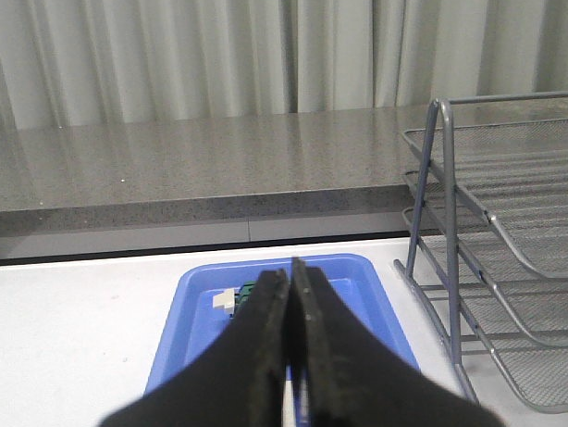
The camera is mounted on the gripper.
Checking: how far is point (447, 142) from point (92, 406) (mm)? about 439mm
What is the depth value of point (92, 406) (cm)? about 47.4cm
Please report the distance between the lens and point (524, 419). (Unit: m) about 0.430m
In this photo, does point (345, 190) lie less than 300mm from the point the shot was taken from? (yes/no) no
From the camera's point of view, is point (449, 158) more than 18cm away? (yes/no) yes
